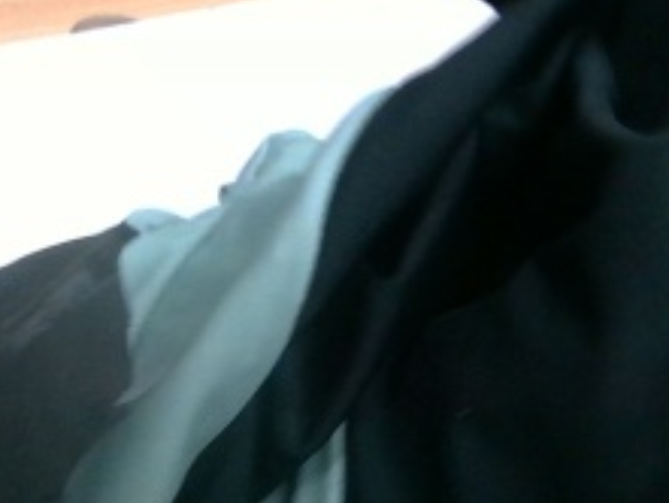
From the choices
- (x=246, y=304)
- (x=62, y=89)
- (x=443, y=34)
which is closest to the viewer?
(x=246, y=304)

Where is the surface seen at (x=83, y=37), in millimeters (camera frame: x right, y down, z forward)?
(-124, -106, 333)

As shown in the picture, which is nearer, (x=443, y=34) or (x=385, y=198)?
(x=385, y=198)

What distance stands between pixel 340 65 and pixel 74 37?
0.137 metres

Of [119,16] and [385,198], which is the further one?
[119,16]

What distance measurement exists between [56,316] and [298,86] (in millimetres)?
286

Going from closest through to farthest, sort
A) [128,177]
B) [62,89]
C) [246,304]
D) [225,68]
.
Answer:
1. [246,304]
2. [128,177]
3. [62,89]
4. [225,68]

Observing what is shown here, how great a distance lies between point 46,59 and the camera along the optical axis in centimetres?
31.5

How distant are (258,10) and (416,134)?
0.894 feet

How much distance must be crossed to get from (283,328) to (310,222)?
0.96 inches

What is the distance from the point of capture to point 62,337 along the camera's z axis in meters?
0.079

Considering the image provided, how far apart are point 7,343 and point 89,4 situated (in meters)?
0.361

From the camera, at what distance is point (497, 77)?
0.148 m

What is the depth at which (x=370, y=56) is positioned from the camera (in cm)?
38.5

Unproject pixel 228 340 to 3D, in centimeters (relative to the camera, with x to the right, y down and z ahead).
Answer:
(-2.2, 1.9, 14.0)

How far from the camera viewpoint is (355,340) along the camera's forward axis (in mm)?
154

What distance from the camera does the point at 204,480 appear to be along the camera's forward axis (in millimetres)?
141

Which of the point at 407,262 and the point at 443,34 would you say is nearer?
the point at 407,262

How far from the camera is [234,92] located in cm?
33.3

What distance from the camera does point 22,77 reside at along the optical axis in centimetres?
30.3

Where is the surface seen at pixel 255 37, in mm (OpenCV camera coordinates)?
(-43, -119, 368)

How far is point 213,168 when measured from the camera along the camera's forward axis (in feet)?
0.961

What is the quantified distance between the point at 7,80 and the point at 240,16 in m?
0.135
